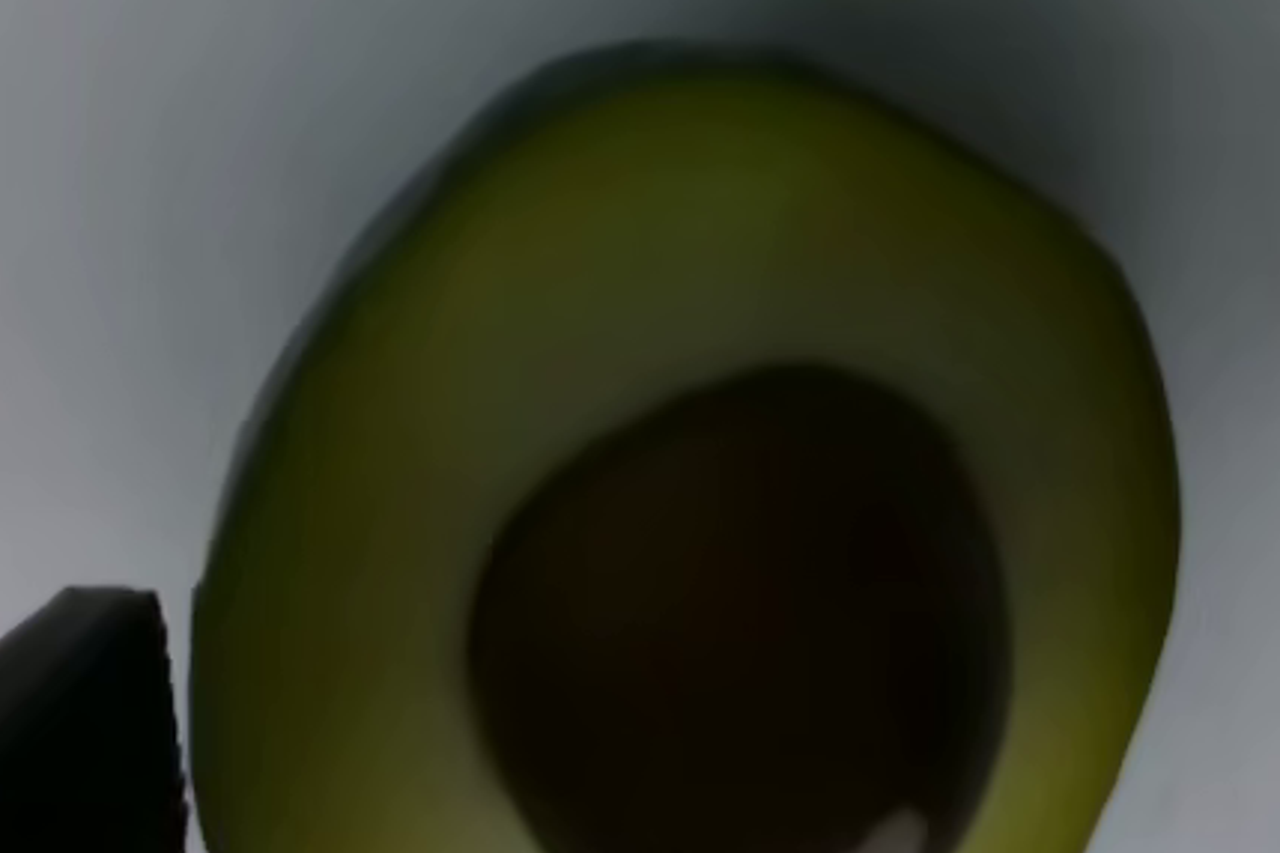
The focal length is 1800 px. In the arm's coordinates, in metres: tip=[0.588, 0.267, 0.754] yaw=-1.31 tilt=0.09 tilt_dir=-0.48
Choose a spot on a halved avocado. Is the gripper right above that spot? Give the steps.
Halved avocado: pixel (696, 511)
Going straight down, the gripper lands at: (761, 634)
Error right in the picture ≈ -0.005 m
Error up in the picture ≈ 0.018 m
Picture right, in the arm's axes = (cos(yaw), sin(yaw)) = (cos(-1.31), sin(-1.31)) = (0.258, -0.966)
Picture up, in the arm's axes = (-sin(yaw), cos(yaw)) = (0.966, 0.258)
Move = error right × picture right + error up × picture up = -0.005 × (0.258, -0.966) + 0.018 × (0.966, 0.258) = (0.016, 0.009) m
Goal = tip + move = (0.588, 0.267) + (0.016, 0.009) = (0.604, 0.276) m
Length of the move = √(0.016² + 0.009²) = 0.018 m
Lined up (within 0.02 m)? 0.018 < 0.02, so yes
